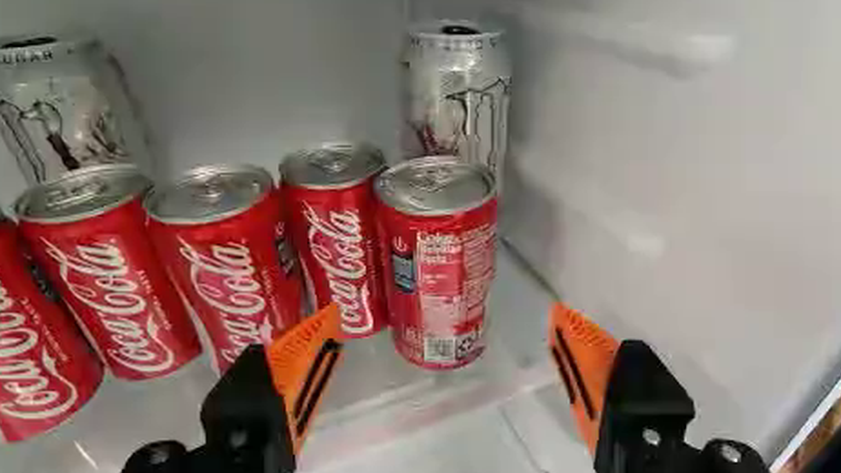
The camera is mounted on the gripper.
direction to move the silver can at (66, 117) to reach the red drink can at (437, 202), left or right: right
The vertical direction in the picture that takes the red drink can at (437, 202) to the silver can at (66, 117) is up.
